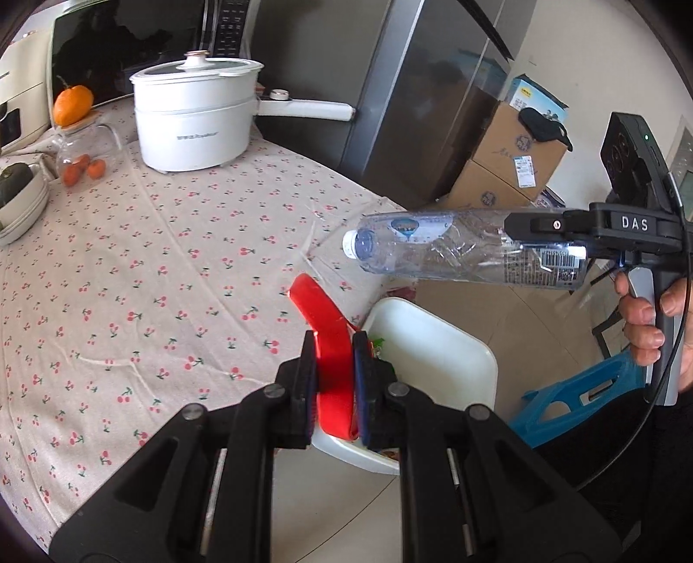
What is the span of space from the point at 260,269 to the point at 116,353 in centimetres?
18.5

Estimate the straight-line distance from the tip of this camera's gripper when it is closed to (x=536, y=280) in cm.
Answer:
13.8

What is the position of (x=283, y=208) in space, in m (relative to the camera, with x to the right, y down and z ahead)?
(-0.075, -0.093, 0.373)

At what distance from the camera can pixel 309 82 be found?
0.557 metres

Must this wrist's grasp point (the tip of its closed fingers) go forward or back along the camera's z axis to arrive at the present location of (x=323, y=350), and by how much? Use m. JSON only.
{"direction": "back", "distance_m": 0.029}

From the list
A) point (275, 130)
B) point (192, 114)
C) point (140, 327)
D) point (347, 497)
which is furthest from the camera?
point (275, 130)

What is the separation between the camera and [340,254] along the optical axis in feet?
1.100

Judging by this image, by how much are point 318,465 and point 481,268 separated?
0.465 m

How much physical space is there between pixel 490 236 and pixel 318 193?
0.306 meters

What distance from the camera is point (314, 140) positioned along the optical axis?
0.636 metres

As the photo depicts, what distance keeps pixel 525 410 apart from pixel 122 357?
0.781 meters

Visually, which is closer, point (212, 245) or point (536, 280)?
point (536, 280)

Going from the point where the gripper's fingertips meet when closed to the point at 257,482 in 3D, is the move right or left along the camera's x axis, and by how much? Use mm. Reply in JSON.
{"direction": "left", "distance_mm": 17}

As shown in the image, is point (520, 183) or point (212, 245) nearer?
point (212, 245)

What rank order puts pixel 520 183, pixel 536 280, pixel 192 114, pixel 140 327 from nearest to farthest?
pixel 536 280, pixel 140 327, pixel 192 114, pixel 520 183

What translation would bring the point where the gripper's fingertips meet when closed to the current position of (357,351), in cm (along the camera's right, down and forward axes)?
(0.9, -0.4, -3.0)

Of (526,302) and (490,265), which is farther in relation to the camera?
(526,302)

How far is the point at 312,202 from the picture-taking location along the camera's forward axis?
397 millimetres

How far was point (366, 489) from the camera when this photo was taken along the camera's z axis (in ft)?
1.294

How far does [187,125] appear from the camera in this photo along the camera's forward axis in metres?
0.305

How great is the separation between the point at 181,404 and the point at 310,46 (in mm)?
762

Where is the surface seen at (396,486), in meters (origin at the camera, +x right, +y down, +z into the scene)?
(0.125, 0.439, 0.406)

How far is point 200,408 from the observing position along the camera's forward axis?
0.217 ft

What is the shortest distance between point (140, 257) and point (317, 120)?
535 millimetres

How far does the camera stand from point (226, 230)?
0.321 metres

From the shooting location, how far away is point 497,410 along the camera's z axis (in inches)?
22.45

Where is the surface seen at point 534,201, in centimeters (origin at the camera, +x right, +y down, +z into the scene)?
(82.8, -29.7, 85.0)
